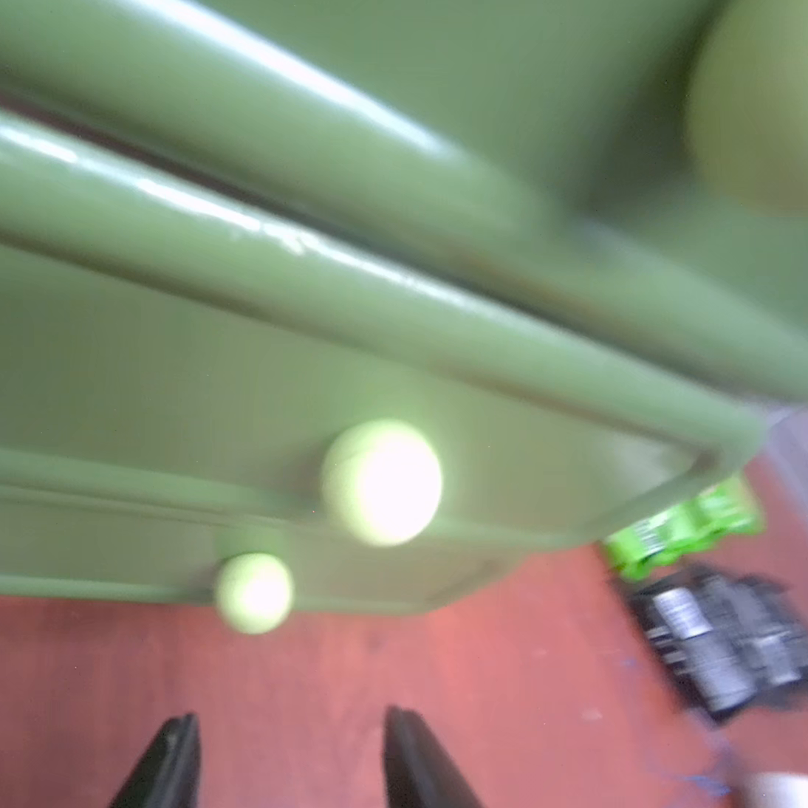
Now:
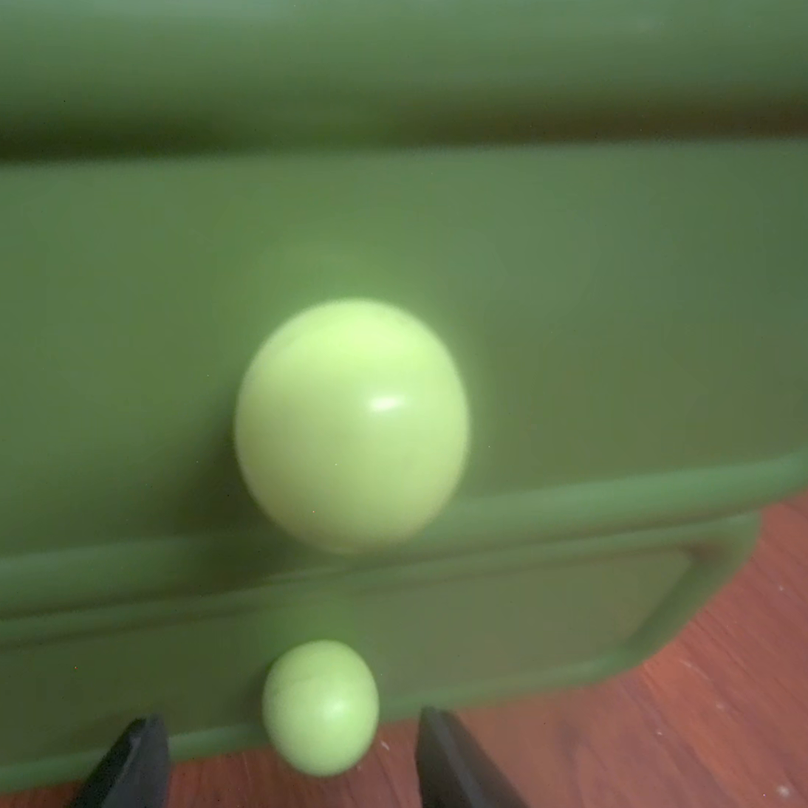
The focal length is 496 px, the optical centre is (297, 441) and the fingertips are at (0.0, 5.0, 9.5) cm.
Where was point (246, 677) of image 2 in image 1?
[206, 563]
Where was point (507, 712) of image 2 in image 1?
[344, 620]
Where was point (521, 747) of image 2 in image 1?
[346, 642]
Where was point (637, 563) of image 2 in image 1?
[451, 559]
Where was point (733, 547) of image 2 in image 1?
[507, 565]
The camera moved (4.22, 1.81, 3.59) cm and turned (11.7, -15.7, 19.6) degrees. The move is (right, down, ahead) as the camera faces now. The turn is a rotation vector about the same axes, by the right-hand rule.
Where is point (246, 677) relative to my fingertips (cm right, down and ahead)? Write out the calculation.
In image 1: (206, 563)
Lens distortion: small
Corrected for the turn = (206, 563) rotated by (-11.7, 15.7, -19.6) degrees = (407, 678)
Disparity in x = 407 - 246 = 161 px
Pixels from centre = 407 - 297 = 110 px
Depth = (focal length * move right - pixels from centre * move ahead) / disparity = (496 * 4.22 - 110 * 3.59) / 161 = (2093.12 - 394.9) / 161 = 1698.22 / 161 = 10.5 cm
Right of the camera: about -1.1 cm
Down from the camera: about 4.7 cm
From the fingertips = (right, down, depth) - fingertips = (-1.1, 4.7, 10.5) - (0.0, 5.0, 9.5) = (-1.1, -0.3, 1.0) cm
Is that point where the fingertips would close? maybe
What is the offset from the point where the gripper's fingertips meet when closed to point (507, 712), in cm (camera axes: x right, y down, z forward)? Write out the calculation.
In image 1: (344, 620)
Lens distortion: small, but non-square pixels can throw off triangulation
Depth by eye: about 13.8 cm
Right of the camera: about 5.9 cm
Down from the camera: about 7.1 cm
From the fingertips = (right, down, depth) - fingertips = (5.9, 7.1, 13.8) - (0.0, 5.0, 9.5) = (5.9, 2.1, 4.3) cm
Is that point where the fingertips would close? no
